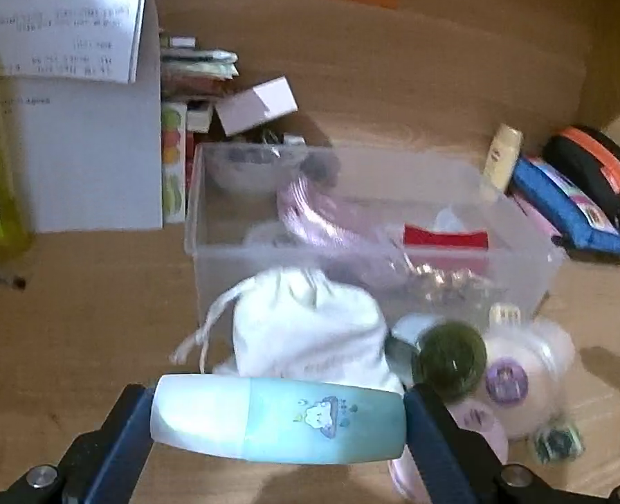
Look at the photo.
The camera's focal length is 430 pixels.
Prompt: Tell me which of the spot at (519, 70) and the white drawstring bag near (306, 329) sits nearer to the lens.
Response: The white drawstring bag near (306, 329).

Prompt: Estimate the distance from the camera to the spot at (199, 285). (in inches)
Response: About 9.2 inches.

Prompt: Give the depth of the white card near (88, 139) relative to the camera. (in inches)
Response: About 11.9 inches.

Prompt: What is the depth value of the spot at (203, 168), in inches?
Response: About 12.8 inches.

